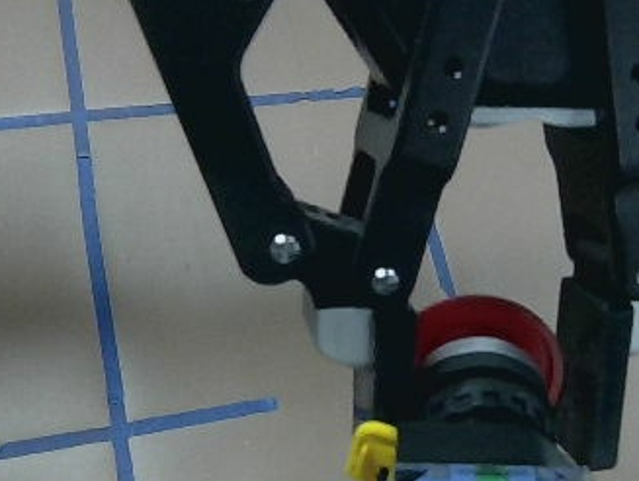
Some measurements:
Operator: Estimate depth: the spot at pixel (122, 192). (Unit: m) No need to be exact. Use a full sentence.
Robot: Relative to the camera, the spot at pixel (122, 192) sits at a depth of 0.67 m.
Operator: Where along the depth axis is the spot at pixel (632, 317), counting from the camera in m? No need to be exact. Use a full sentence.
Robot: Seen from the camera, the spot at pixel (632, 317) lies at a depth of 0.18 m.
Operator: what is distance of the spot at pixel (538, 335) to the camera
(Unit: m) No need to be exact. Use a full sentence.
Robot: Seen from the camera, the spot at pixel (538, 335) lies at a depth of 0.19 m.
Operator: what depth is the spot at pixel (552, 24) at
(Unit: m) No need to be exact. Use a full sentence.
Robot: The spot at pixel (552, 24) is at a depth of 0.16 m.
